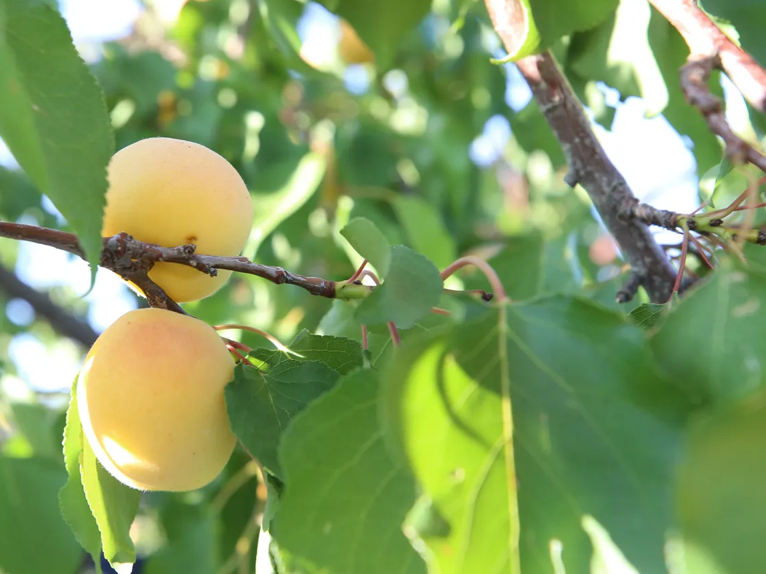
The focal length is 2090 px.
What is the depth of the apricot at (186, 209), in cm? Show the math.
Edge pixels: (177, 139), (177, 302)
Physical span ~ 4.2 cm
Span in pixels = 302 - 139 = 163 px
Distance from the camera = focal length * physical span / span in pixels = 2090 * 4.2 / 163 = 53.9 cm
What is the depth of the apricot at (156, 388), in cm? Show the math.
Edge pixels: (156, 308), (156, 491)
Physical span ~ 4.6 cm
Span in pixels = 491 - 308 = 183 px
Distance from the camera = focal length * physical span / span in pixels = 2090 * 4.6 / 183 = 52.5 cm
